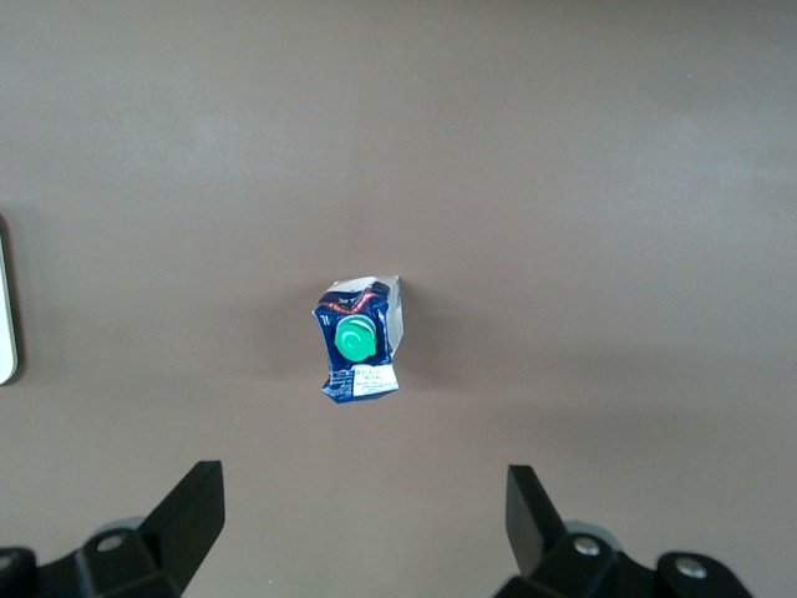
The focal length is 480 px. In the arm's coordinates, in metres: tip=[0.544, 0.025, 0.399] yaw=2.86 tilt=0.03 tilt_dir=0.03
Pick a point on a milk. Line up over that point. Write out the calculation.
Milk: pixel (359, 338)
Spot straight below the gripper: (393, 346)
Offset right in the image ≈ -0.024 m
Offset up in the image ≈ 0.010 m
Image right, in the arm's axes = (cos(yaw), sin(yaw)) = (cos(2.86), sin(2.86)) = (-0.961, 0.278)
Image up, in the arm's axes = (-sin(yaw), cos(yaw)) = (-0.278, -0.961)
Move = offset right × image right + offset up × image up = -0.024 × (-0.961, 0.278) + 0.010 × (-0.278, -0.961) = (0.020, -0.016) m
Goal = tip + move = (0.544, 0.025) + (0.020, -0.016) = (0.564, 0.009) m
Distance to move = √(0.020² + (-0.016)²) = 0.026 m
Already lined up (within 0.02 m)? 0.026 ≥ 0.02, so no
